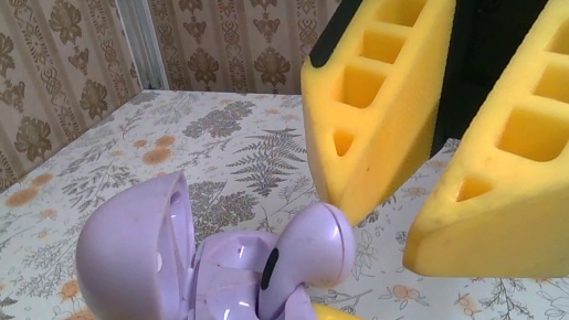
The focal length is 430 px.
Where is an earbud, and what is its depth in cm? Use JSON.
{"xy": [314, 252], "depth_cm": 7.2}
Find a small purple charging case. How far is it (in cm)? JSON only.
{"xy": [171, 299], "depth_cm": 6.4}
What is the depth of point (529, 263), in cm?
8.5
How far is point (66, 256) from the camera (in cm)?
44.4
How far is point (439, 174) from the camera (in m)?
0.465
